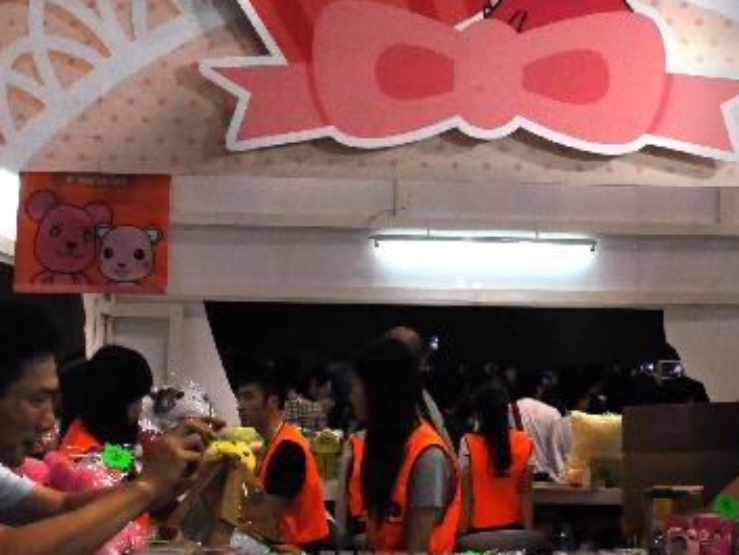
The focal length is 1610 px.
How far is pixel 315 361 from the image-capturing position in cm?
586

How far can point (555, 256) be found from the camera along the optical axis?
571 centimetres

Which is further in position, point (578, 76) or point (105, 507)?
point (578, 76)

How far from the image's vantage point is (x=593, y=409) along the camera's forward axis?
5.82m

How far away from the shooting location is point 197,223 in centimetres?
528

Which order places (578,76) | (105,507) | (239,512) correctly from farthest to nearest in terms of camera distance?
(239,512)
(578,76)
(105,507)

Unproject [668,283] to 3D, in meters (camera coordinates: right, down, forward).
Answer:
(1.07, 0.03, 5.71)

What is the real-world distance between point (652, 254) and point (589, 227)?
0.87 feet

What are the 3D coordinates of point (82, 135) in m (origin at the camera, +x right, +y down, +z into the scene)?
(-0.80, -0.40, 4.63)

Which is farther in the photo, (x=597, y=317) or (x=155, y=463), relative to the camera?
(x=597, y=317)

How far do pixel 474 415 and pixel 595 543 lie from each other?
684mm

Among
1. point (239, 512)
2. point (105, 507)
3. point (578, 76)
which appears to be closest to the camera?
point (105, 507)

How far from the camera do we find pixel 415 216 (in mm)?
5752

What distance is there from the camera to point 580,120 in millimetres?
4532

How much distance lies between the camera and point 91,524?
2.75 m

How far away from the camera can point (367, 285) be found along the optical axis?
5.80 m

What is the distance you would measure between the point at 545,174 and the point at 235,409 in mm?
1750

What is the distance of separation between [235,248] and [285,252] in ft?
0.66

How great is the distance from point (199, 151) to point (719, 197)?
1.89 metres

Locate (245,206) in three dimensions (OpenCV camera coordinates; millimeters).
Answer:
(-394, -231, 5268)

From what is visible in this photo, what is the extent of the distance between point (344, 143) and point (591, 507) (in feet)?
6.43

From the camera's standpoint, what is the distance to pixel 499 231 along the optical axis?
5775mm

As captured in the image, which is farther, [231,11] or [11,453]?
[231,11]
